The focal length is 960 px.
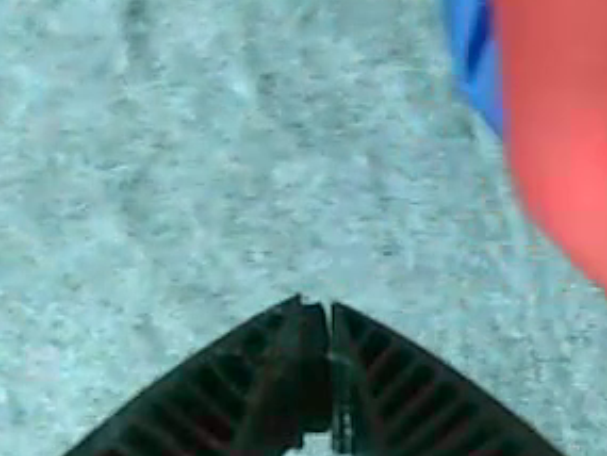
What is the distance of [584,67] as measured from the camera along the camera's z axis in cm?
14.2

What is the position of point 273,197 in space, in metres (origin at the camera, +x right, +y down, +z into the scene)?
(-0.007, -0.008, 0.239)

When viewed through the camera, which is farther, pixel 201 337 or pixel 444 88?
pixel 201 337

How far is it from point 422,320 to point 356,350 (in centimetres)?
12.4

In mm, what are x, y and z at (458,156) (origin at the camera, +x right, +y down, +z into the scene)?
(37, -17, 229)

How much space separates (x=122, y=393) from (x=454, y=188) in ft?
0.35

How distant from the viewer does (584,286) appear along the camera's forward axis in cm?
23.5

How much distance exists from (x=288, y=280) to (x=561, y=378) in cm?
7.4

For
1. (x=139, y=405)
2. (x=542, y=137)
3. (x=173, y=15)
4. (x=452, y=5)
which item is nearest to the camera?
(x=139, y=405)

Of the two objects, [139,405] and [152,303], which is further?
[152,303]

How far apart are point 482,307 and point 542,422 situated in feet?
0.12

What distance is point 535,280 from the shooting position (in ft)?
0.78

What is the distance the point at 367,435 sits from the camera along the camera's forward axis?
0.363 feet

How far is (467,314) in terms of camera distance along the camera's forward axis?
0.24 meters

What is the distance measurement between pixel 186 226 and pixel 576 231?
12.2 centimetres

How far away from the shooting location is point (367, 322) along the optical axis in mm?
129

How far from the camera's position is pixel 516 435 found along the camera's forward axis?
0.10 m

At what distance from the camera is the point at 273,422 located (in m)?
0.12

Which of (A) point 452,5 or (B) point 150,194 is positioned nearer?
(A) point 452,5

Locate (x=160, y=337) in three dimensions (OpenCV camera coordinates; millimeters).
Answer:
(-37, 29, 259)

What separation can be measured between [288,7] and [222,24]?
0.02 m

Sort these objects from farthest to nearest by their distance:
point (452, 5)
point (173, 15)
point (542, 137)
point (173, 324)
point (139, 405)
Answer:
point (173, 324)
point (173, 15)
point (452, 5)
point (542, 137)
point (139, 405)

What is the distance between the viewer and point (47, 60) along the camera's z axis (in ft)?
0.78
